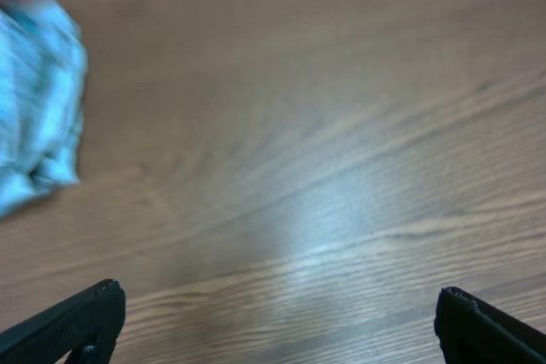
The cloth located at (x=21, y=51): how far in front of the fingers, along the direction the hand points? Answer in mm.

240 millimeters more.

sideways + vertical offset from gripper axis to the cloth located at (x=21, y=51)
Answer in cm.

Move the gripper 23.2 centimeters to the left and 5.0 centimeters up.

